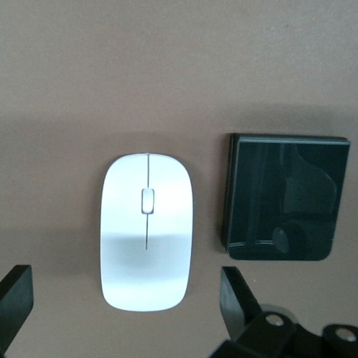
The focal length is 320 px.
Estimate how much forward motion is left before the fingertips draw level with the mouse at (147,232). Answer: About 32 mm, forward only.
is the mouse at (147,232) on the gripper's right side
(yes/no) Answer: Yes.
